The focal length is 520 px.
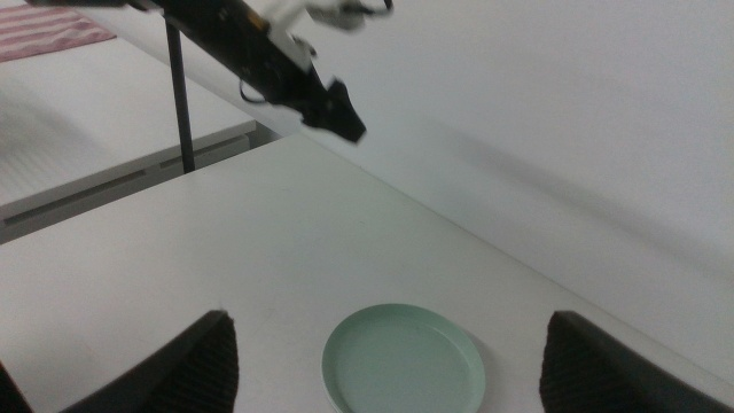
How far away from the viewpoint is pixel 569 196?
2.218ft

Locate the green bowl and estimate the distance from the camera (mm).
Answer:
(405, 358), 609 mm

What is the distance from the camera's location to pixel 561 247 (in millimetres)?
717

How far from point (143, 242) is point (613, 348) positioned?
2.439 feet

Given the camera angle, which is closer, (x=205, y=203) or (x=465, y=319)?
(x=465, y=319)

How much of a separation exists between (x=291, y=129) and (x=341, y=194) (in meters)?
0.244

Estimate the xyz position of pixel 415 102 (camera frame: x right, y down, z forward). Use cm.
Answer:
(8.5, -16.2, 78.6)

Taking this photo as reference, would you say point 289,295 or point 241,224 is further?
point 241,224

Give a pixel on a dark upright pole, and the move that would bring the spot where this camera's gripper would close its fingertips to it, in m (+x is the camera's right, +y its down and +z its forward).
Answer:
(178, 98), offset (-0.296, -0.209, 0.709)

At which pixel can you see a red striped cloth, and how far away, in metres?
(52, 32), 1.338 metres

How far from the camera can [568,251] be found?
2.337ft

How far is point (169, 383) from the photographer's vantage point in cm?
8.3

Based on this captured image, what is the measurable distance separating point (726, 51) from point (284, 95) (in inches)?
16.44

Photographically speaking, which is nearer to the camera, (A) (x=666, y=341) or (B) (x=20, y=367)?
(B) (x=20, y=367)

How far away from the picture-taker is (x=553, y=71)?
0.615 metres

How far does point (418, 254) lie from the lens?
0.764 metres

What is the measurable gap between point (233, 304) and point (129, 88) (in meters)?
0.708

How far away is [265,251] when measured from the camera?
746 millimetres

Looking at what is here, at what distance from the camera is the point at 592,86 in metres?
0.590

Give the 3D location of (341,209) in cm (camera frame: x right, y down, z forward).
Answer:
(-3.0, 0.0, 83.8)
